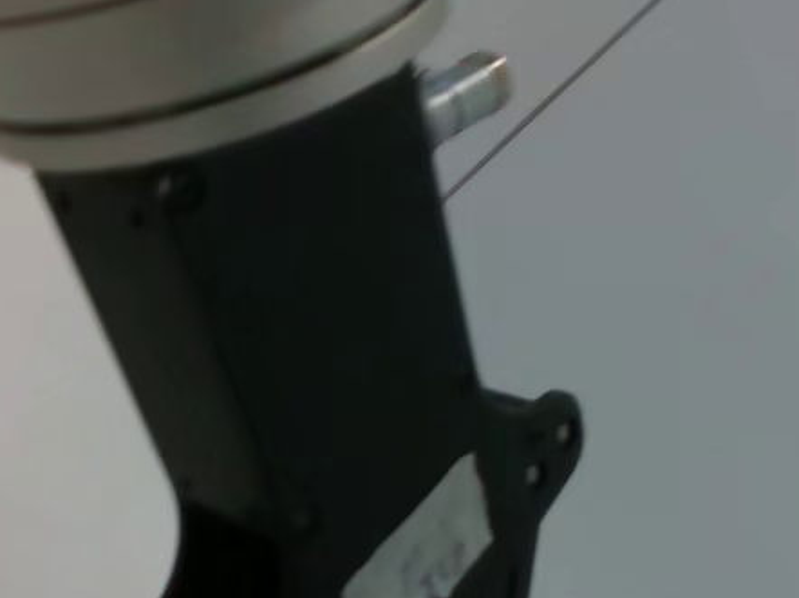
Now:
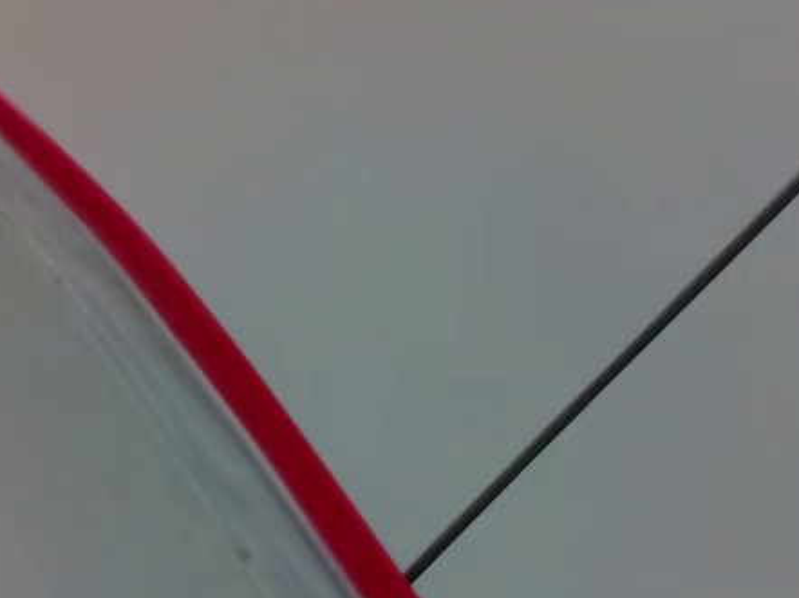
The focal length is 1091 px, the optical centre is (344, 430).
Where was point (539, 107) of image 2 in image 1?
out of view
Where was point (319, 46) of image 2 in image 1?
out of view
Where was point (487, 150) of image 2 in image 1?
out of view
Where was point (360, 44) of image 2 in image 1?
out of view
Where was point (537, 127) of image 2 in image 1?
out of view
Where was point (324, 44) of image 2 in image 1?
out of view
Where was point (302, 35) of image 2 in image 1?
out of view
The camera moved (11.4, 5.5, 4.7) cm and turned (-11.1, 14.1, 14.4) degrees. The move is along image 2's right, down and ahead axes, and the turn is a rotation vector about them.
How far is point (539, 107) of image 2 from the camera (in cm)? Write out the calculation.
Match in image 1: out of view, so can't triangulate
Depth by eye ≈ 29.4 cm
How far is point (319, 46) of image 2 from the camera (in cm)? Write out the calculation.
Match in image 1: out of view, so can't triangulate
Depth by eye ≈ 30.8 cm
